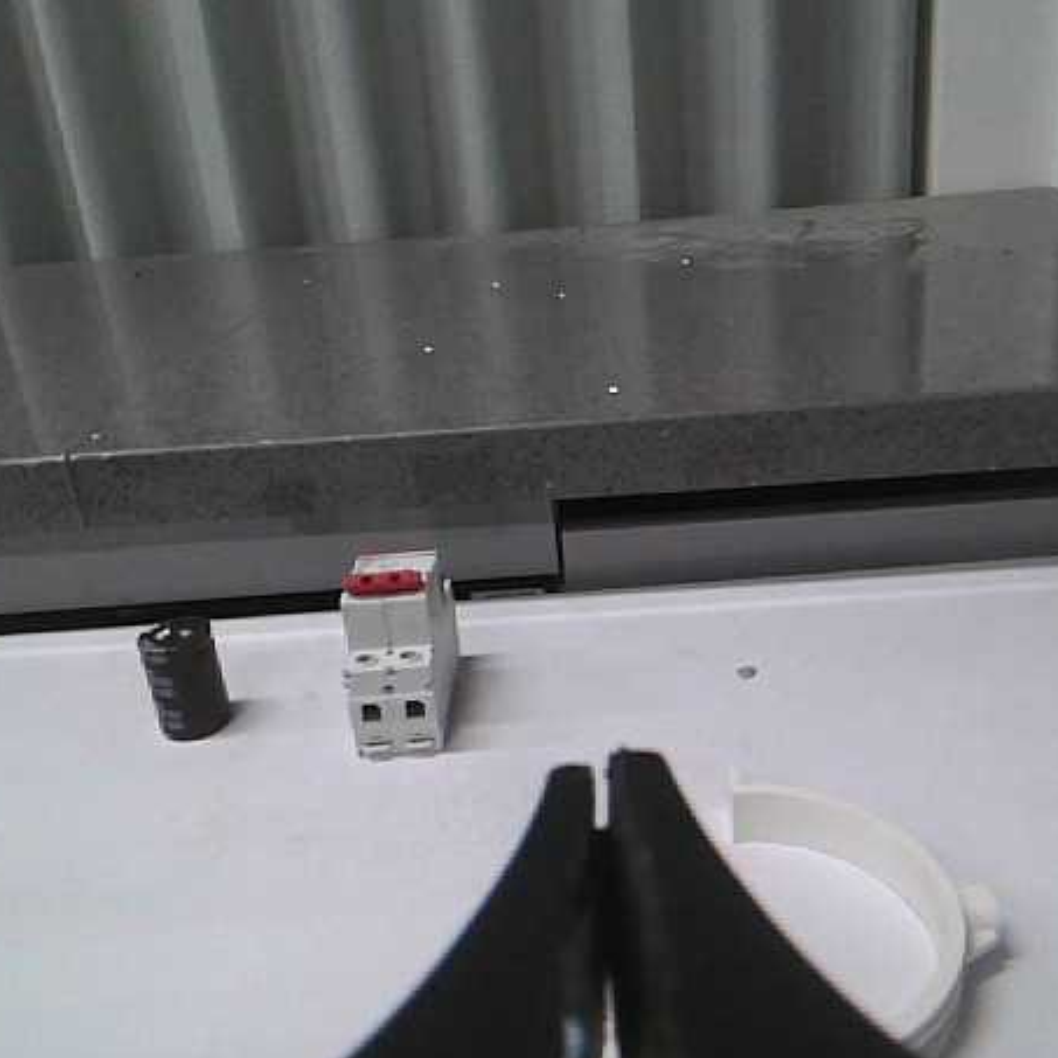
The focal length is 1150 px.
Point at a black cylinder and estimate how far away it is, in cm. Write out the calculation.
Location: (178, 655)
Opposite edges: (169, 619), (199, 737)
Size in the image = sqrt((199 - 169)^2 + (737 - 619)^2) = 122 px
Real size: about 5.2 cm
Distance = focal length * real size / size in the image = 1150 * 5.2 / 122 = 49.0 cm
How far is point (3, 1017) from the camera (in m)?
0.362
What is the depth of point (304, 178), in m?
1.072
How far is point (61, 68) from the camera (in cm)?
100.2
